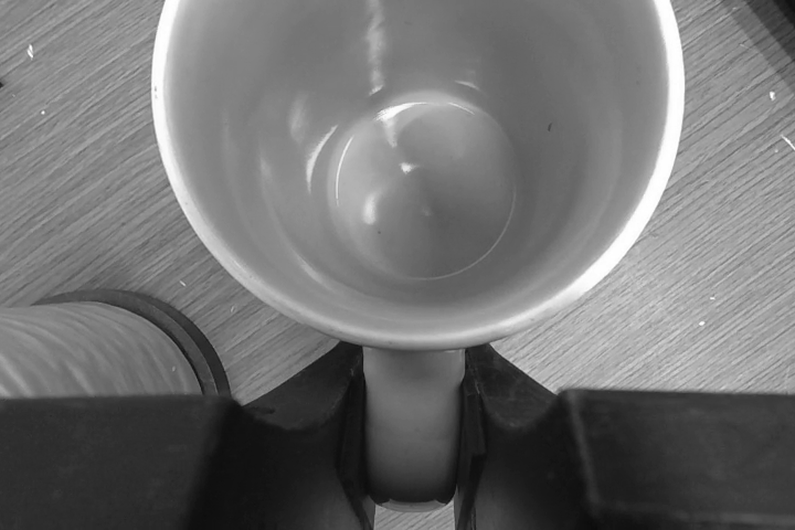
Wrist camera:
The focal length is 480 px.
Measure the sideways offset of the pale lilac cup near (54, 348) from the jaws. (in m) 0.106 meters to the left
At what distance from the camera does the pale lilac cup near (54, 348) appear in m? Around 0.139 meters
